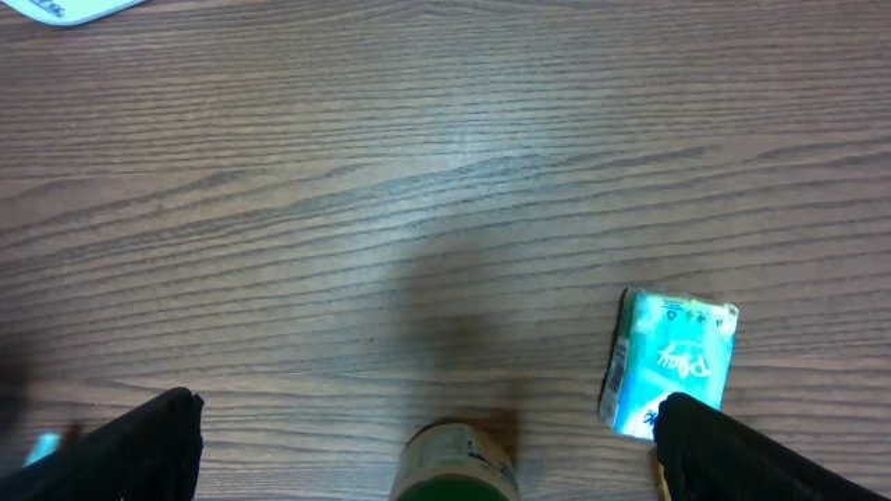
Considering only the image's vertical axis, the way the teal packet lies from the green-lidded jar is up.
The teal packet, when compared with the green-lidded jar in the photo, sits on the right.
